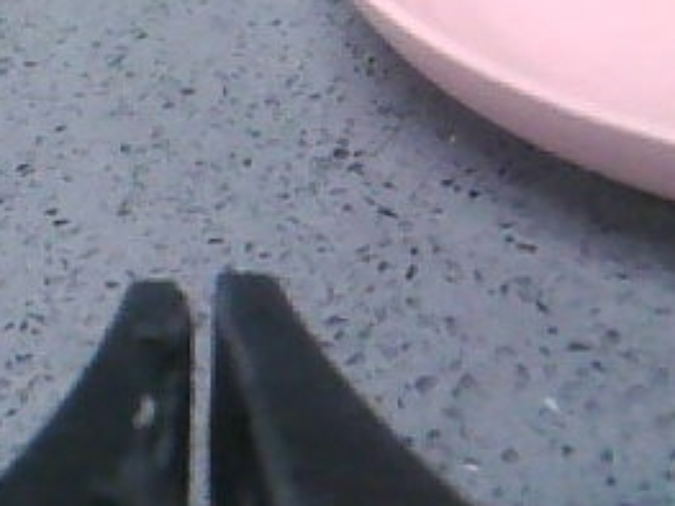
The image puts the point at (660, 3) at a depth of 9.5 inches.
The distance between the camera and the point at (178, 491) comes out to 3.3 inches.
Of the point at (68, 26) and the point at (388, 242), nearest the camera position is the point at (388, 242).
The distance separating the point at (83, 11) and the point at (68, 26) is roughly 0.3 inches.
